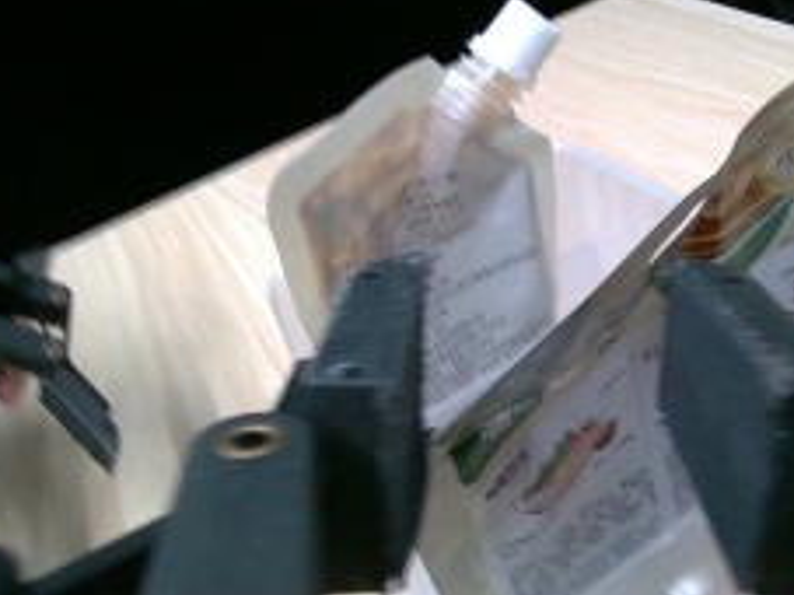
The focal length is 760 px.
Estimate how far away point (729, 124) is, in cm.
45.1
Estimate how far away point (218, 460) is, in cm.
6.3
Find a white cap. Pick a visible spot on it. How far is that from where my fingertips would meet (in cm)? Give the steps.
Where the fingertips would meet: pixel (531, 303), depth ≈ 11.2 cm
White cap: pixel (515, 40), depth ≈ 20.6 cm
Ahead = object depth - fingertip depth = 20.6 - 11.2 = 9.4 cm
Right of the fingertips ≈ 0.3 cm
Down from the fingertips ≈ -6.6 cm
Total distance = √(ahead² + right² + down²) = √(9.4² + 0.3² + (-6.6)²) = 11.5 cm
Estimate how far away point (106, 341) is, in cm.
41.2
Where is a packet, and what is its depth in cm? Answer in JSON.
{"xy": [561, 495], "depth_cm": 17.4}
